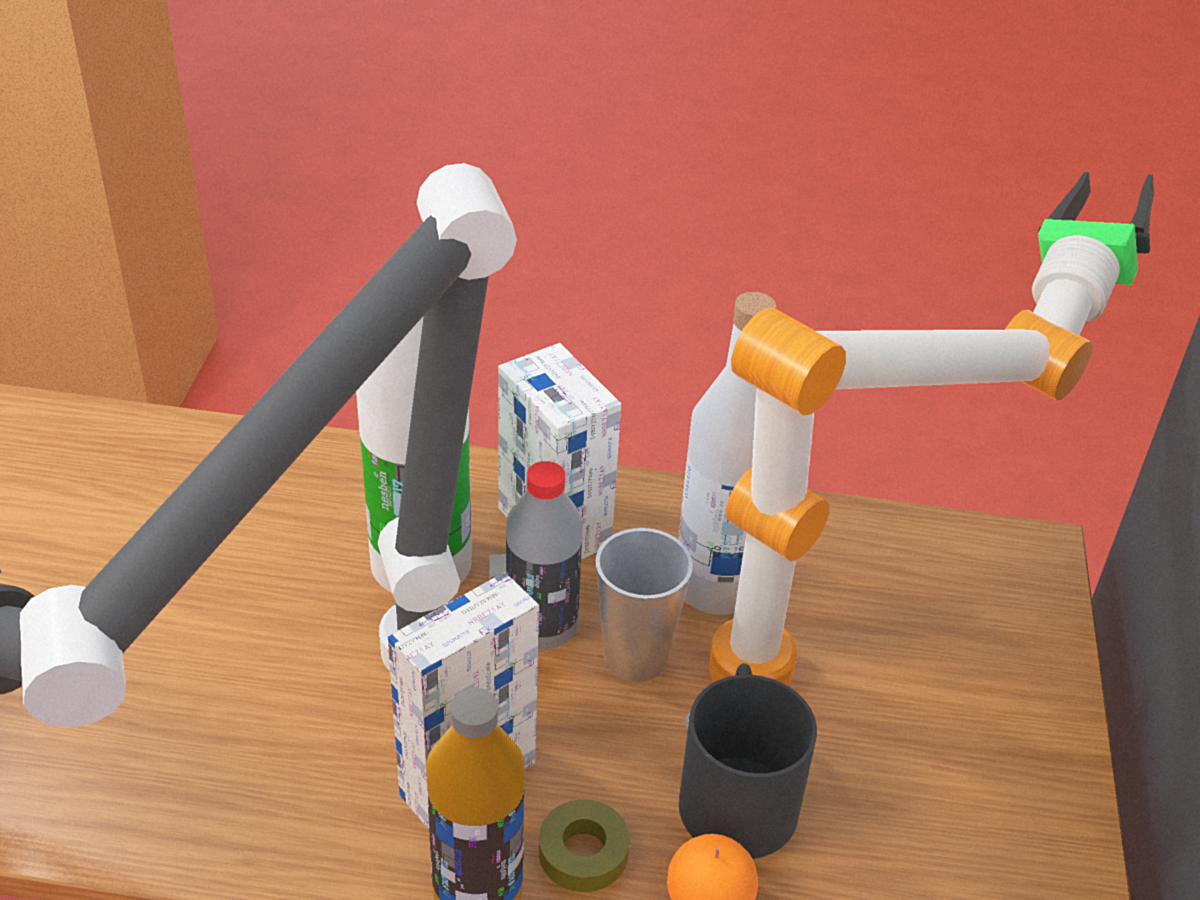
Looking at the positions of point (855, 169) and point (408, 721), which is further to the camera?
point (855, 169)

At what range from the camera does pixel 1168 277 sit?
314.7 cm

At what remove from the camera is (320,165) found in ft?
10.918

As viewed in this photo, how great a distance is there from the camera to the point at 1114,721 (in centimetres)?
134.6

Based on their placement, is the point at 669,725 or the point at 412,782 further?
the point at 669,725

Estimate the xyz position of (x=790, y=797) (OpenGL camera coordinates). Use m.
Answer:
(0.136, -0.248, -1.087)

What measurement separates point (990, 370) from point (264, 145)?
2.546m

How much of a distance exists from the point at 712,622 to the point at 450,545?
23.2 centimetres

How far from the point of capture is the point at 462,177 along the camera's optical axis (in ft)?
3.222

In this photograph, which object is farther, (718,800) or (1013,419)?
(1013,419)

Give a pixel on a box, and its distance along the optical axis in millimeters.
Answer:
(458, 660), 1030 millimeters

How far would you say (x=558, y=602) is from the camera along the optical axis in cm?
123.1

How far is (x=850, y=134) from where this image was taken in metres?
3.526

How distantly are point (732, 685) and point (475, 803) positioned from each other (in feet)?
0.779

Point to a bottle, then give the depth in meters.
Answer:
(547,551), 1.188 meters

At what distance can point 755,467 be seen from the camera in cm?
108.7

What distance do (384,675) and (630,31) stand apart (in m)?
2.917

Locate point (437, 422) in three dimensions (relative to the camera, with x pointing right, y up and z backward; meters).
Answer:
(-0.114, 0.019, -1.071)

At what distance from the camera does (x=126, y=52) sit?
229.1 cm
